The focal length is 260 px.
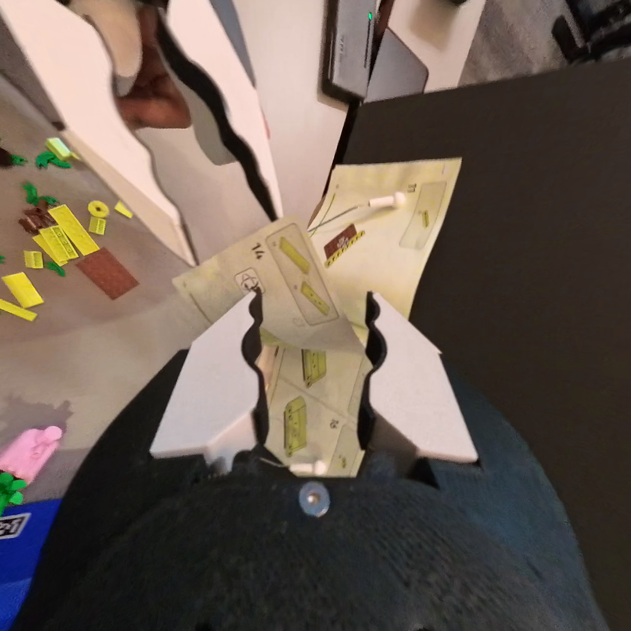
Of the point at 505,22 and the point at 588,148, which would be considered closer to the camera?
the point at 588,148

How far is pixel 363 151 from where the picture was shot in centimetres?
22.3

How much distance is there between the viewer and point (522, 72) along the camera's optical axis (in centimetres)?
142.2

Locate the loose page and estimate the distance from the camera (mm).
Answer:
(273,273), 142 mm

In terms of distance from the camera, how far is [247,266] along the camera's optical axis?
0.144m

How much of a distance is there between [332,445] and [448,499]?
17.9cm

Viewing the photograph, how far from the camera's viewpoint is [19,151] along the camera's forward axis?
241 millimetres

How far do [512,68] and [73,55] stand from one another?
208.3 centimetres

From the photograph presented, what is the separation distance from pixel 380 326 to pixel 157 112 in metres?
0.183

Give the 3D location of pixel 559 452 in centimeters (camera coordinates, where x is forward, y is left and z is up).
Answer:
(13.0, -12.0, -6.7)

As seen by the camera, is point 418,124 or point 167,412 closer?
point 167,412

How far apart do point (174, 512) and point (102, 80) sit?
14.5cm

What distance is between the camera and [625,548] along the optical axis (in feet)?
0.384

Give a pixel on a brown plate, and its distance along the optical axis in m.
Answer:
(107, 273), 0.287 m

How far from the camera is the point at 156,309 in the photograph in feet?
1.046

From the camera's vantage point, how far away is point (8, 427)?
0.921ft

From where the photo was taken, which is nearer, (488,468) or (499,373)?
(488,468)

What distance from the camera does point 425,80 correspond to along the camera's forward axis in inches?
16.35

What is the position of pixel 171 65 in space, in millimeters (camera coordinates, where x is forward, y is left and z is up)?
(122, 67, 116)

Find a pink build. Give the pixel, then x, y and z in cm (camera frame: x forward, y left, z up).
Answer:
[31, 450], at (26.2, 28.2, -13.4)
